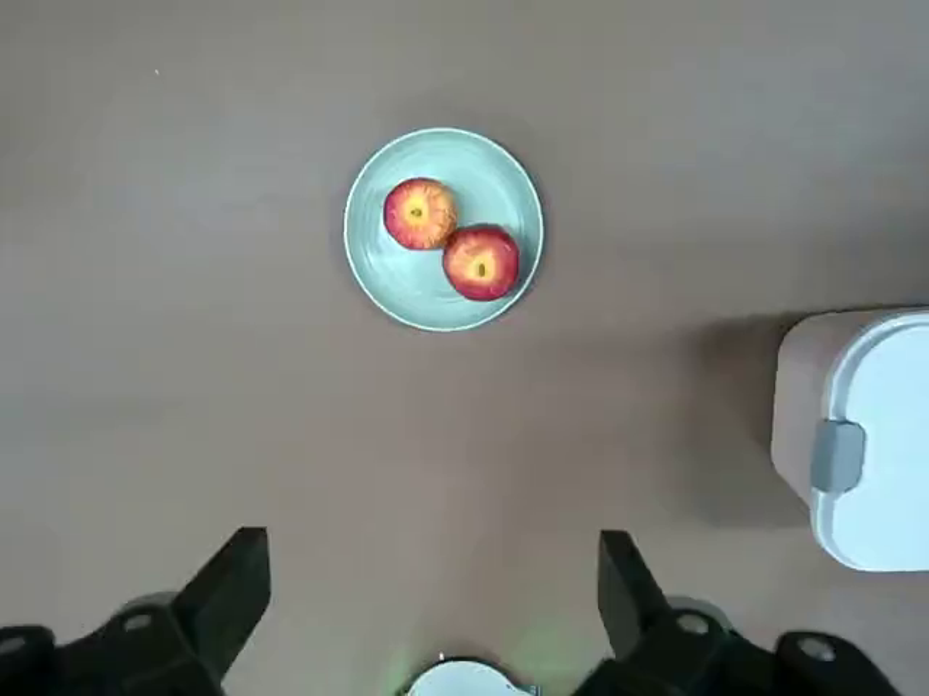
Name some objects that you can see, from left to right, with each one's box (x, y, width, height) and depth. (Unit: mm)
light blue plate: [344, 128, 200, 204]; 564 mm
red apple: [383, 178, 74, 71]; 517 mm
red apple: [443, 223, 77, 79]; 525 mm
white plastic container: [771, 309, 158, 262]; 466 mm

